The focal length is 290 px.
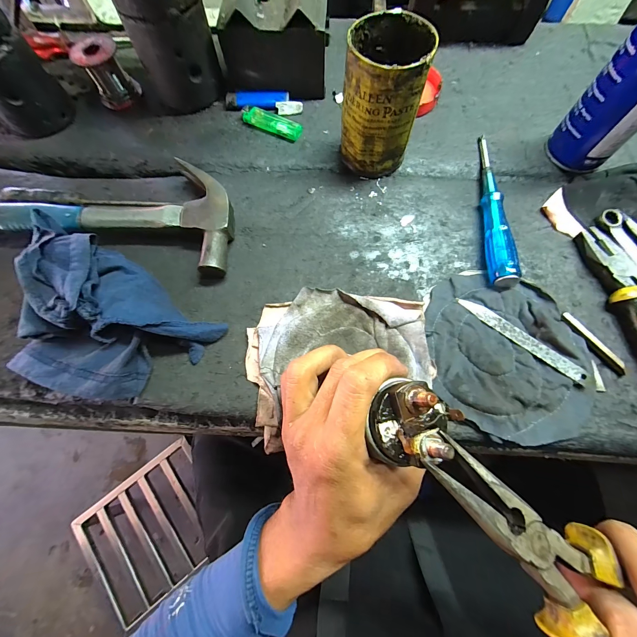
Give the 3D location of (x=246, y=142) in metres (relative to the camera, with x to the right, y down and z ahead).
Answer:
(-0.089, -0.217, 0.364)

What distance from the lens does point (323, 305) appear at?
0.292 metres

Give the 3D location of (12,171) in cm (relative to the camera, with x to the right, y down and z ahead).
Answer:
(-38.0, -18.2, 36.6)

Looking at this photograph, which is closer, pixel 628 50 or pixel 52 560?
pixel 628 50

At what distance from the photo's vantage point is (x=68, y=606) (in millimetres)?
903

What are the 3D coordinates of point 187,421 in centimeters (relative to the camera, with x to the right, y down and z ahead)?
(-12.8, 10.0, 28.6)

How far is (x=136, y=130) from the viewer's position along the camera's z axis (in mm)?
382

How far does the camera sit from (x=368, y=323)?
10.88 inches

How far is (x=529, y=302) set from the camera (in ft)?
0.901

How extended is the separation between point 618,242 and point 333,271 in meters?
0.287

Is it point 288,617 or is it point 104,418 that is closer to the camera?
point 288,617

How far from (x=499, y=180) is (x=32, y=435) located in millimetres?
1551

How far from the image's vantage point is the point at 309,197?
0.335 metres

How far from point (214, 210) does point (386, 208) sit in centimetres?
18.5

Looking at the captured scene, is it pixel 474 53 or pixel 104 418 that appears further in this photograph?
pixel 474 53

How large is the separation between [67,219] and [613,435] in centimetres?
54.9

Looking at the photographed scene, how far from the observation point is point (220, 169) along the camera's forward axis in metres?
0.358

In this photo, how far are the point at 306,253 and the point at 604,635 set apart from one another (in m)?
0.317

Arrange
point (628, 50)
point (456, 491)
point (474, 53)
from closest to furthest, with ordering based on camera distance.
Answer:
point (456, 491) → point (628, 50) → point (474, 53)

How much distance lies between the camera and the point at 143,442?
106.1 centimetres

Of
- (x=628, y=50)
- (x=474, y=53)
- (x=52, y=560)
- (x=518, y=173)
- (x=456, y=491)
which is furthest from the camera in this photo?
(x=52, y=560)

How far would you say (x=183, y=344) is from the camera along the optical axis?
0.277 metres

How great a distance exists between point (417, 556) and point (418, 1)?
0.729 metres
